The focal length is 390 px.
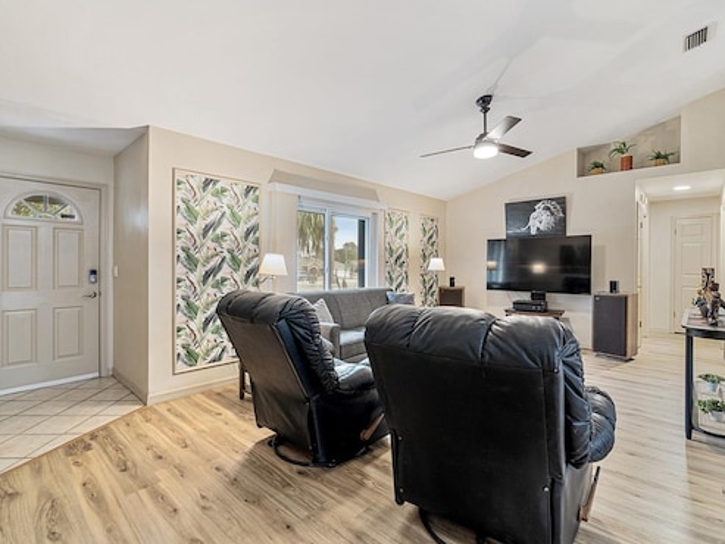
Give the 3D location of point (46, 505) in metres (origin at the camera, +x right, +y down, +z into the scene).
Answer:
(-1.67, 1.23, 1.99)

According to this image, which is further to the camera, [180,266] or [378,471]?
[180,266]

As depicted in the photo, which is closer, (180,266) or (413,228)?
(180,266)

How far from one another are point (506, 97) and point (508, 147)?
765 millimetres

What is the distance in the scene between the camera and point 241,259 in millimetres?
4150

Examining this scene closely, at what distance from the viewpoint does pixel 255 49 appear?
9.04ft

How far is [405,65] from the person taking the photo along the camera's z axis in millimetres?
3253

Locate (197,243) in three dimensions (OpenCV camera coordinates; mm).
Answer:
(-1640, -286, 3781)

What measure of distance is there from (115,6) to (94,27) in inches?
9.0

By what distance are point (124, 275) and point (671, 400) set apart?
5.50 m

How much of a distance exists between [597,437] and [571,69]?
3.68 metres

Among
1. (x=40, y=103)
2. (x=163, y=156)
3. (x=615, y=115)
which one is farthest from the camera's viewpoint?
(x=615, y=115)

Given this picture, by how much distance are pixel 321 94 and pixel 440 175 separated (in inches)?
121

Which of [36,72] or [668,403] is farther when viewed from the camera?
[668,403]

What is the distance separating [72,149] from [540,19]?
178 inches

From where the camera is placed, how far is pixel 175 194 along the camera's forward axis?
3600 millimetres

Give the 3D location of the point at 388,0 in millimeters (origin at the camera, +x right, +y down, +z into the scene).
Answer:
(172, -1802, 2556)

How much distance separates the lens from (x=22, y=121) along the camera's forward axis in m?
3.17

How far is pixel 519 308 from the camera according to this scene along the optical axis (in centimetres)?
612

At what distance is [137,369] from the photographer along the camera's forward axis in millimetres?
3649

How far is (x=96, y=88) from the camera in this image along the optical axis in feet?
9.36

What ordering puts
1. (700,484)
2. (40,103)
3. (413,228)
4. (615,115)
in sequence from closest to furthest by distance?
1. (700,484)
2. (40,103)
3. (615,115)
4. (413,228)

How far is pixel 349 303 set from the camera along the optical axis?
4737 millimetres
